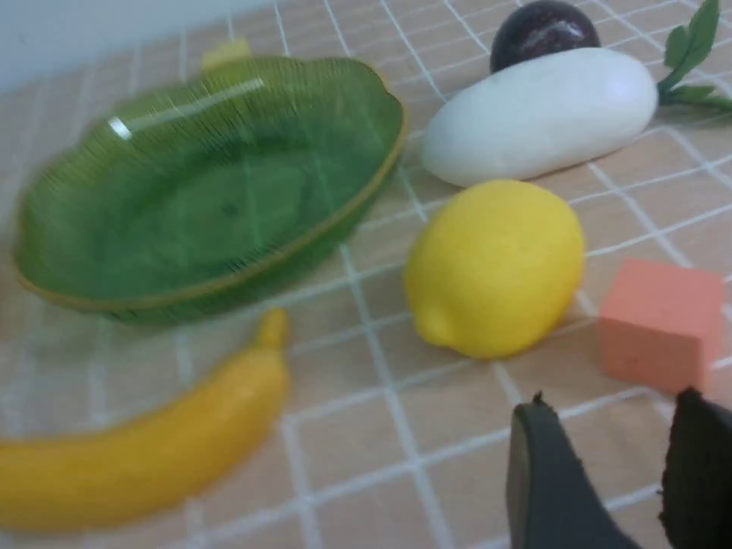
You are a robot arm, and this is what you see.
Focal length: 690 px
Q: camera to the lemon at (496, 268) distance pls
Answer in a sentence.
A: The distance between the camera and the lemon at (496, 268) comes out to 0.260 metres.
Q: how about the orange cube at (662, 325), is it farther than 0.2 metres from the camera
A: Yes
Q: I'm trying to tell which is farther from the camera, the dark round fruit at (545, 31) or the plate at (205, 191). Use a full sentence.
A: In terms of distance to the camera, between the dark round fruit at (545, 31) and the plate at (205, 191) the larger belongs to the plate.
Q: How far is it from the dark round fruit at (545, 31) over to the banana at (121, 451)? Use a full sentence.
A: The distance from the dark round fruit at (545, 31) to the banana at (121, 451) is 0.311 metres.
